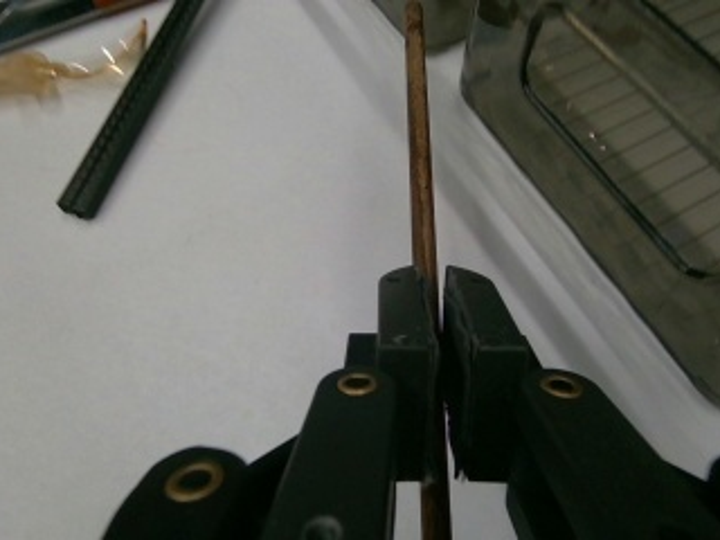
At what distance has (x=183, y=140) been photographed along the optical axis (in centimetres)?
19.5

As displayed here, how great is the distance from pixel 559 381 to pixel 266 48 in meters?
0.198

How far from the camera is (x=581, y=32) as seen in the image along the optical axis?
12.3 cm

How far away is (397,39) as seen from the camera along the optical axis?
21.2 centimetres

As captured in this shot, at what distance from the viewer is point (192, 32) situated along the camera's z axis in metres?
0.223

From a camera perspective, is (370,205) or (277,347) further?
(370,205)

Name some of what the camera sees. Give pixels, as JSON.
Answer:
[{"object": "thin brown stick", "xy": [421, 145]}]

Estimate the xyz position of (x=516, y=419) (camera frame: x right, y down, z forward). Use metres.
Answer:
(0.023, 0.022, 0.070)

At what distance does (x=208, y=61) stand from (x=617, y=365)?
20.0 cm

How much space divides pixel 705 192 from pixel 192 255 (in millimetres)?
182

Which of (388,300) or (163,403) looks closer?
(388,300)

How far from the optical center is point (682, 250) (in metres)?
0.124

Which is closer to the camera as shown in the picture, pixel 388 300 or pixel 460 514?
pixel 388 300

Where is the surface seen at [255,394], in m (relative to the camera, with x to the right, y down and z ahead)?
(-0.031, 0.037, 0.148)

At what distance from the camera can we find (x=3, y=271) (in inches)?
6.84

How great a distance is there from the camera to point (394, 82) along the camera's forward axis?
201 millimetres

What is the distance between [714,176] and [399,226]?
0.116 meters

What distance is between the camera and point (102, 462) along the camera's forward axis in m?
0.142
